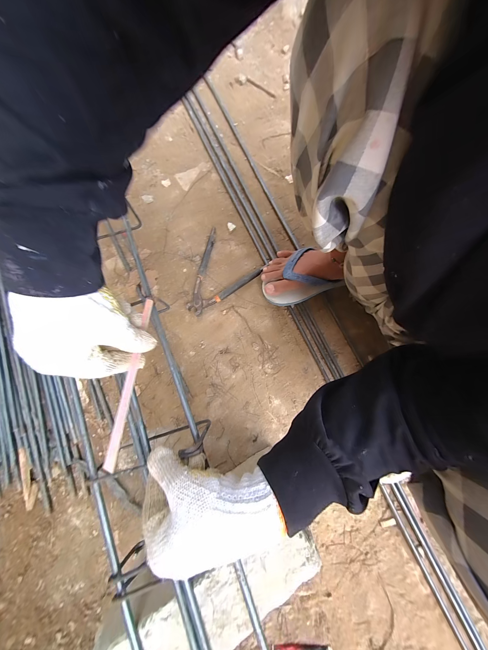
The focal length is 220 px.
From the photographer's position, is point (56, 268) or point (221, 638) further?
point (221, 638)

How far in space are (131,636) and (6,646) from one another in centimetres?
42.2

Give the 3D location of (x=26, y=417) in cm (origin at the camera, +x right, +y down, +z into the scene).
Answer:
(-44.7, 19.0, 44.3)

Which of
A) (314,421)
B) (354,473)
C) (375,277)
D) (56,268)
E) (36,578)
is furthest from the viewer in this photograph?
(36,578)

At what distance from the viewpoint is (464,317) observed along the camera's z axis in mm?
155

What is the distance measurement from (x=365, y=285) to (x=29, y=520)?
74.2 cm

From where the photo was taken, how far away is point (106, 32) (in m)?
0.116

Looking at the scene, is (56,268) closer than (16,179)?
No

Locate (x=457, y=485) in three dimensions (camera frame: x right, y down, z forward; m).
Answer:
(0.181, 0.136, 0.182)

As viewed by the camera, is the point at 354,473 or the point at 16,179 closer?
the point at 16,179

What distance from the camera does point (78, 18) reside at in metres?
0.106

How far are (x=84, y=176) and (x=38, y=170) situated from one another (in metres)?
0.022

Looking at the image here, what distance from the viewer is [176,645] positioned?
0.738ft

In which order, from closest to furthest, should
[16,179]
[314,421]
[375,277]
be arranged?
[16,179], [314,421], [375,277]

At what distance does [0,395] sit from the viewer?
455mm

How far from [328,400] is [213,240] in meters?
0.433

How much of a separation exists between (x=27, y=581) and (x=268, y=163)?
1017 millimetres

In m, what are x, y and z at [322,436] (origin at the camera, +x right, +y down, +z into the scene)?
(0.069, 0.097, 0.188)

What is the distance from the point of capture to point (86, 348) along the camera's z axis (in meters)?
0.185

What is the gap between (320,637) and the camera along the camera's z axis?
399 millimetres

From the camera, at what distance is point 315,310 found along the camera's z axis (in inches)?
19.14

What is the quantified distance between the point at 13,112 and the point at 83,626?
734 millimetres

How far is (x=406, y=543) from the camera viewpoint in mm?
420
